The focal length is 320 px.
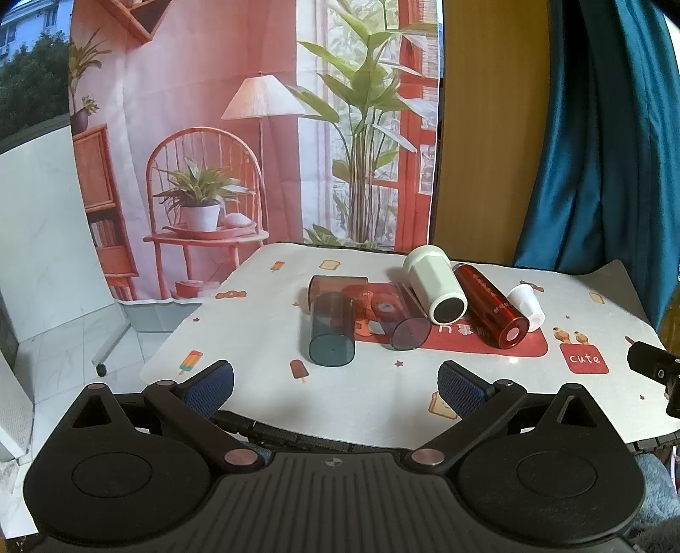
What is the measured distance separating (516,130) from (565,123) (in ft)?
0.442

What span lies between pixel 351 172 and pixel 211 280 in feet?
1.976

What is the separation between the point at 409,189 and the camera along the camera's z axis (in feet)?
2.904

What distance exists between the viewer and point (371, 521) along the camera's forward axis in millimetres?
42

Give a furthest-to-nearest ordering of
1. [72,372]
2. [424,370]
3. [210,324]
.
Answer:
[72,372]
[210,324]
[424,370]

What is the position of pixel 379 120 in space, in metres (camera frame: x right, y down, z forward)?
(0.125, -0.461, 0.784)

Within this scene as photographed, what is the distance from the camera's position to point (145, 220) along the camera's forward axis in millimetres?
947

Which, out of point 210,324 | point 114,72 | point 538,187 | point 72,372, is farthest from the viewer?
point 72,372

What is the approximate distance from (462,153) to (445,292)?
48.7 cm

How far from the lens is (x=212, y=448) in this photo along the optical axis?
6.1 centimetres

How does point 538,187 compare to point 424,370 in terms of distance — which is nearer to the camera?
point 424,370

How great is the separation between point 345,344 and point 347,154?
2.030 feet

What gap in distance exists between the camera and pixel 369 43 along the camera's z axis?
2.176ft

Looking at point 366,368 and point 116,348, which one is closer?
point 366,368

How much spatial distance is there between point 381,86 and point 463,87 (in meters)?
0.223

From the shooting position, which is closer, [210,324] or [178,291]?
[210,324]

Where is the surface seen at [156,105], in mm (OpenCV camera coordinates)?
(-542, -555, 739)

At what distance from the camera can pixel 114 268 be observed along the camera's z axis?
1.036m

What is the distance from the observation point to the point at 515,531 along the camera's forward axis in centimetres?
3.4

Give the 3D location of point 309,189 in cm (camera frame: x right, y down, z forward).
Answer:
(-7.3, -28.8, 90.3)

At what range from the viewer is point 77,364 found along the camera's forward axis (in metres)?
1.024

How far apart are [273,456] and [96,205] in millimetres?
1252

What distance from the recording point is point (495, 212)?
738 millimetres
